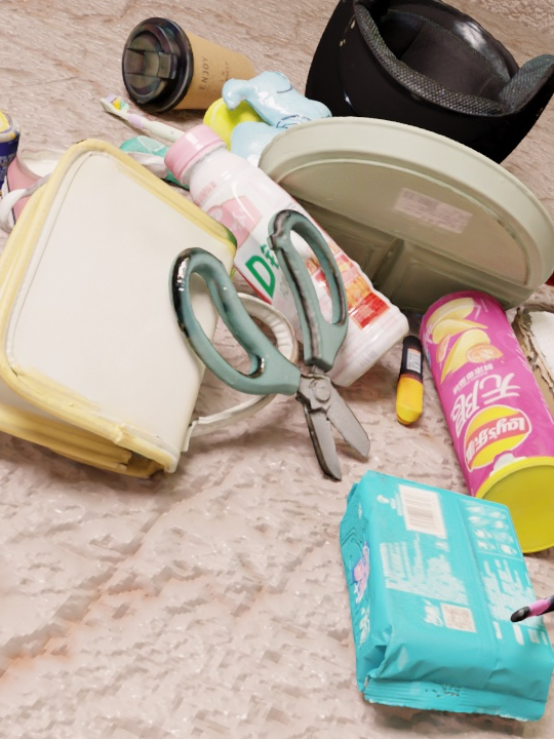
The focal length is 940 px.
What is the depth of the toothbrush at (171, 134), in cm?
87.0
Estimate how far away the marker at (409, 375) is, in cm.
68.9
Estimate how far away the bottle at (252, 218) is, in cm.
64.1
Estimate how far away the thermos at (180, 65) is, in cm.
98.6
